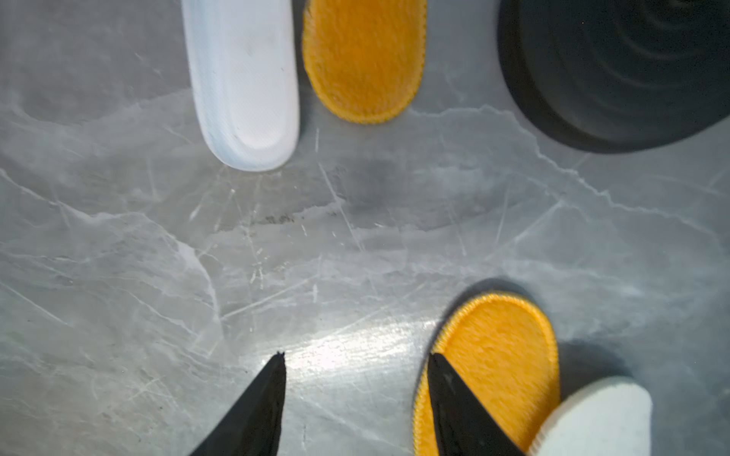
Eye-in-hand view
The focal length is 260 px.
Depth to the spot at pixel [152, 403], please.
18 centimeters.
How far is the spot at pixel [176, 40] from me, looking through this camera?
14 centimeters.
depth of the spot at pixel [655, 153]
13 centimeters.
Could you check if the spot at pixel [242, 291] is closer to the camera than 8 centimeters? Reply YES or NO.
NO.
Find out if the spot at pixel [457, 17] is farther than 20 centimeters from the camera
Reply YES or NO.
NO.
